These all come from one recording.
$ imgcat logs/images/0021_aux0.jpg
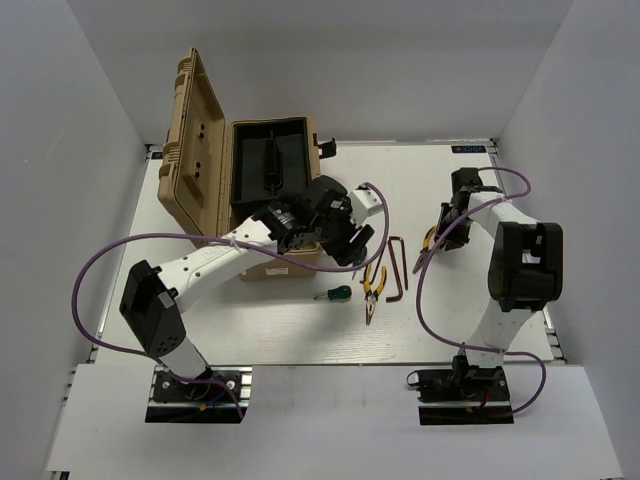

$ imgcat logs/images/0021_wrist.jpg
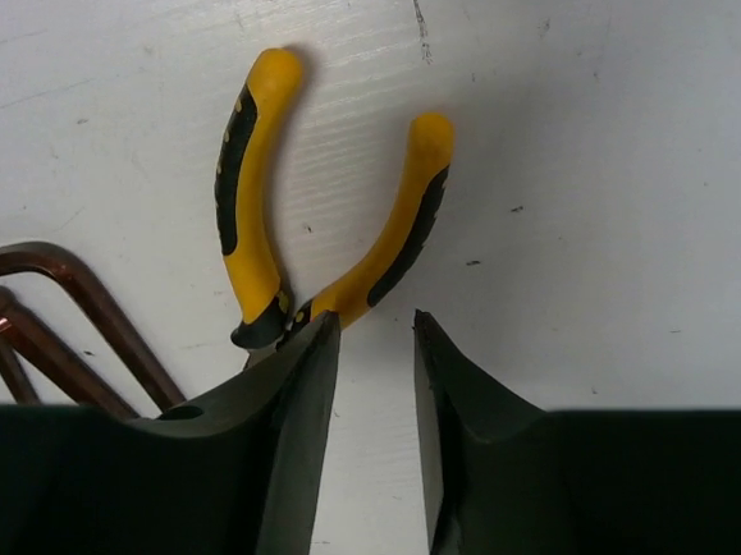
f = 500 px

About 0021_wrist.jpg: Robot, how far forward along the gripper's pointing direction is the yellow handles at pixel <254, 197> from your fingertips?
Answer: Roughly 1.8cm.
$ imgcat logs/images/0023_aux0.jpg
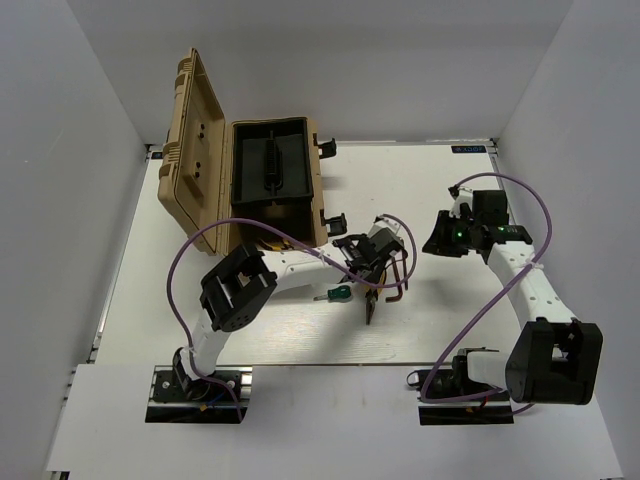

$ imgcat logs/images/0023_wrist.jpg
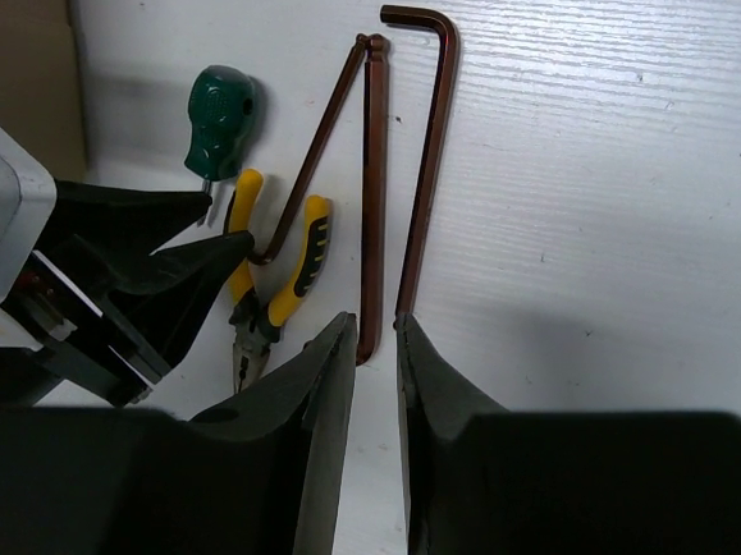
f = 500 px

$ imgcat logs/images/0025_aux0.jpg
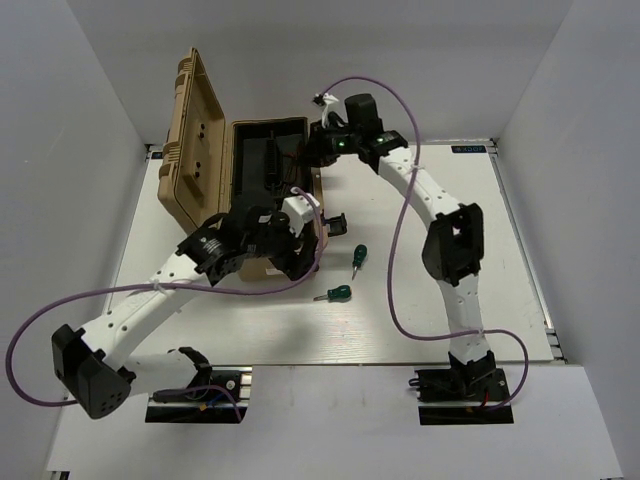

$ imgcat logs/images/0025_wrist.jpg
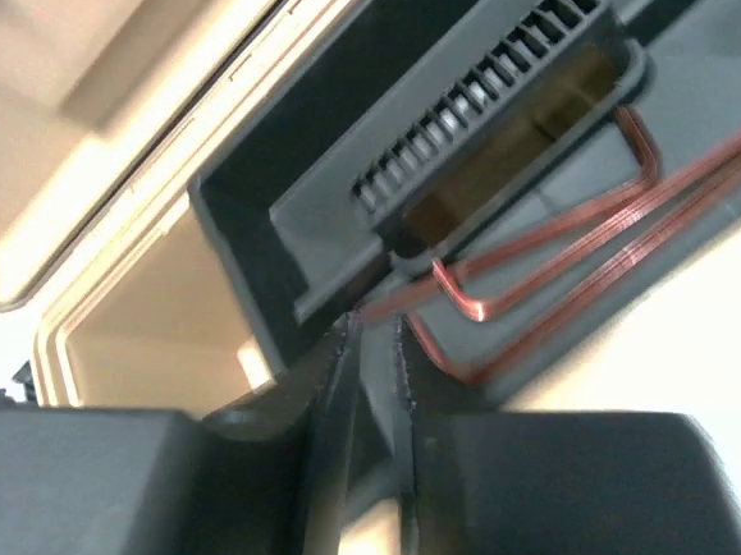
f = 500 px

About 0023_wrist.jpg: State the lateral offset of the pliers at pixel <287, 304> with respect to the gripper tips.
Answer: 5.7cm left, roughly.
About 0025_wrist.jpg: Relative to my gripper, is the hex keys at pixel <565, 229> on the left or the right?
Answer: Right, as far as I can tell.
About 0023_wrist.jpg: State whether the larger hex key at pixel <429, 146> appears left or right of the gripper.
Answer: Looks like right.
